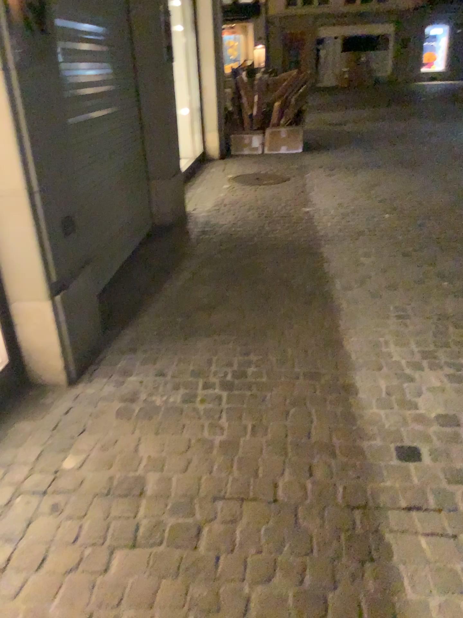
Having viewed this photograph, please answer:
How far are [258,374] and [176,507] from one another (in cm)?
87

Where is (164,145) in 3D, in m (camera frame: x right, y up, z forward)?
(-0.58, 1.36, 4.42)

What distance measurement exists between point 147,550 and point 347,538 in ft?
2.03

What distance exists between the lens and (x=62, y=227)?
2.61m

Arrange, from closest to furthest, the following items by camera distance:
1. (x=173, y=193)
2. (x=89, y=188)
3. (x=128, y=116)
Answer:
(x=89, y=188) < (x=128, y=116) < (x=173, y=193)

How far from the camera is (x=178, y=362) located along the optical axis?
256 cm

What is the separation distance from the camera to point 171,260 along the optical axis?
3.89 metres

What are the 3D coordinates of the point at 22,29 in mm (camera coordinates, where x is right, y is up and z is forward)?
(-783, 1024, 1918)

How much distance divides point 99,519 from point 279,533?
0.59m

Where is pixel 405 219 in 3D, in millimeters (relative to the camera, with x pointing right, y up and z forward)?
(1605, 758, 4699)

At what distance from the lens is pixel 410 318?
9.76 ft

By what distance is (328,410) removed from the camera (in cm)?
219

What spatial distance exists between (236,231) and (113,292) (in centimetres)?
151

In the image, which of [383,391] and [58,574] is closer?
[58,574]

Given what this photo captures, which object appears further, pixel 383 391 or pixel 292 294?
pixel 292 294

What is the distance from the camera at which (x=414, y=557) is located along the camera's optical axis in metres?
1.53

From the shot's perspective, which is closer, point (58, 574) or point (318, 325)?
point (58, 574)

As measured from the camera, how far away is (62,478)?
185 cm

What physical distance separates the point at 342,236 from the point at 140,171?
1807 mm

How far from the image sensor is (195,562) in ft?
4.99

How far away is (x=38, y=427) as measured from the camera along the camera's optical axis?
2.10 meters

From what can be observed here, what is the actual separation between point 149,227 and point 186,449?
287 cm

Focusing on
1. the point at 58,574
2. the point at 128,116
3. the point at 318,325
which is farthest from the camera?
the point at 128,116
